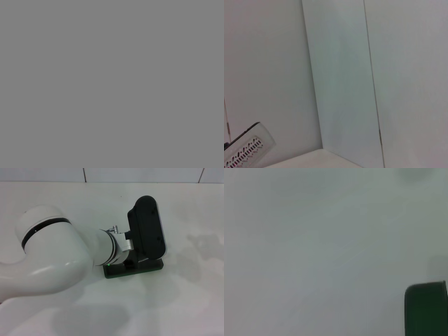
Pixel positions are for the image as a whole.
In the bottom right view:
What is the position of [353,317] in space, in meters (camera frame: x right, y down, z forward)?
(0.010, 0.037, 0.295)

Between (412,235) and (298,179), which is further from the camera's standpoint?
(298,179)

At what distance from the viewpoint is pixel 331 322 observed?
301 millimetres

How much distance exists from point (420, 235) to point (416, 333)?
0.375ft

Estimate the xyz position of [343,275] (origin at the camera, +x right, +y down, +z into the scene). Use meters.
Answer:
(0.005, 0.014, 0.310)

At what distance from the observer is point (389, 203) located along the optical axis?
0.31 metres

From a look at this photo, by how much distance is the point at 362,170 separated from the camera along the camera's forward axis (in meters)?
0.34

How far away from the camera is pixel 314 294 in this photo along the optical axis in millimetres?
316

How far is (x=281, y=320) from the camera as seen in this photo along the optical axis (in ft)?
1.05

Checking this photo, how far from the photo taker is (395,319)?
28.0 cm

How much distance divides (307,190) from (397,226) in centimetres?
8.1

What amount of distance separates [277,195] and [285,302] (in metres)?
0.09

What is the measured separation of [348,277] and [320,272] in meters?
0.02

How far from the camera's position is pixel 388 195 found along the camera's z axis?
317 mm

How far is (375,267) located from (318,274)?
0.04 meters

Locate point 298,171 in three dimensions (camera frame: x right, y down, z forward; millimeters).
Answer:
(-27, -58, 367)

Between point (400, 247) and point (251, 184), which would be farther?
point (251, 184)

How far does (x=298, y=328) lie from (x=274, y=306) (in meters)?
0.03

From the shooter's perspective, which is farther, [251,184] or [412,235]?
[251,184]

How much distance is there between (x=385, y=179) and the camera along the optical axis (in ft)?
1.06

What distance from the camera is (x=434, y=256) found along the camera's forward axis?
0.927ft
